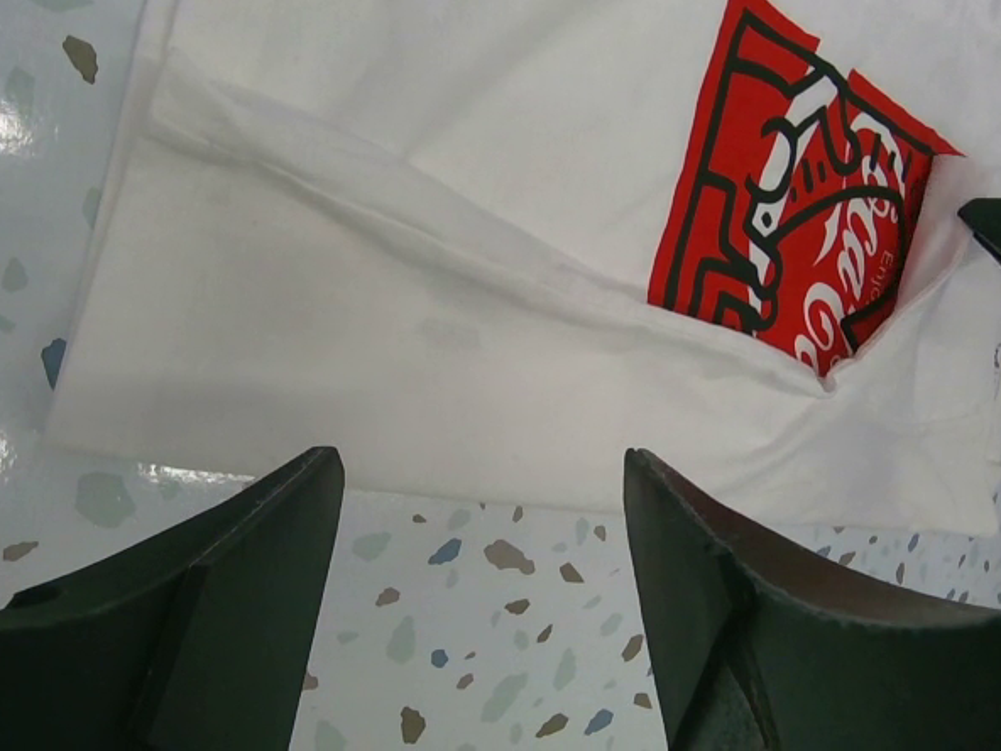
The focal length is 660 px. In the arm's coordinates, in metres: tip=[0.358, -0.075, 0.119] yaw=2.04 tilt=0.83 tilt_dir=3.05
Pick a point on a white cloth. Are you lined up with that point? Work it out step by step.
White cloth: pixel (391, 213)
Where the gripper would land if it went straight down: (339, 374)
Offset right in the picture ≈ 0.020 m
Offset up in the picture ≈ 0.058 m
Picture right, in the arm's axes = (cos(yaw), sin(yaw)) = (cos(2.04), sin(2.04)) = (-0.452, 0.892)
Picture up, in the arm's axes = (-sin(yaw), cos(yaw)) = (-0.892, -0.452)
Move = offset right × picture right + offset up × picture up = 0.020 × (-0.452, 0.892) + 0.058 × (-0.892, -0.452) = (-0.061, -0.008) m
Goal = tip + move = (0.358, -0.075) + (-0.061, -0.008) = (0.297, -0.083) m
Length of the move = √((-0.061)² + (-0.008)²) = 0.062 m
Lined up (within 0.02 m)? 0.062 ≥ 0.02, so no
